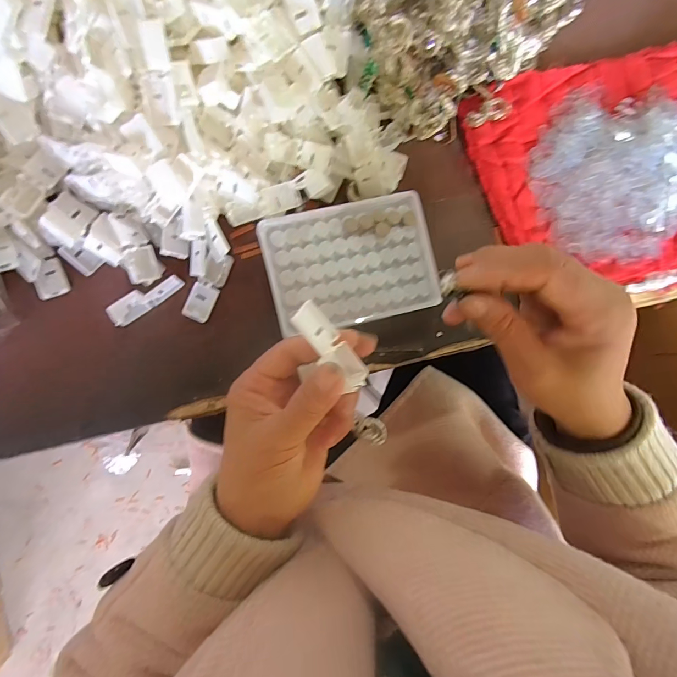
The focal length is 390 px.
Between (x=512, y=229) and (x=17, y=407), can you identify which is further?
(x=512, y=229)

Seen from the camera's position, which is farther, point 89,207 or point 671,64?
point 671,64

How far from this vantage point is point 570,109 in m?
0.351

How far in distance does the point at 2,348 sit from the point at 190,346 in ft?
0.431

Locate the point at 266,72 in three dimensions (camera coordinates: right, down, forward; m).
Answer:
(-0.049, -0.180, 0.268)

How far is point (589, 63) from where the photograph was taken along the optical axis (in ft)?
1.165

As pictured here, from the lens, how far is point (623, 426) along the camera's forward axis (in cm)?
23.3

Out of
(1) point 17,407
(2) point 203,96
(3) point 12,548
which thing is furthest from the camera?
(3) point 12,548

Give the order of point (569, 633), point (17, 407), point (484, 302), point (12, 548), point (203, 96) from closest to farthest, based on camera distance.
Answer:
point (569, 633)
point (484, 302)
point (203, 96)
point (17, 407)
point (12, 548)

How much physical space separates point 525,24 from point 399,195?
6.14 inches

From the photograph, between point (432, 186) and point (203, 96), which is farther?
point (432, 186)

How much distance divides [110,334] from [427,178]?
294mm

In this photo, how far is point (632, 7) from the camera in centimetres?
37.1

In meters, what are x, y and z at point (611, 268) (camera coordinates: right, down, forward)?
(0.245, -0.063, 0.353)

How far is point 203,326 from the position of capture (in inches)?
12.45

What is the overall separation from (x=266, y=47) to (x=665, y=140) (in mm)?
347

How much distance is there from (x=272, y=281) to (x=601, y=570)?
266 millimetres

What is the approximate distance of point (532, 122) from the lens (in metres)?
0.348

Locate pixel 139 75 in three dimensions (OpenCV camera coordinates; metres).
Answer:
(-0.126, -0.167, 0.250)

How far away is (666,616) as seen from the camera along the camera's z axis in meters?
0.173

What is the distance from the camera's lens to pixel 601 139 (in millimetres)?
346

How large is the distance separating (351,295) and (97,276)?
20.2 centimetres

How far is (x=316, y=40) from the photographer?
262 mm
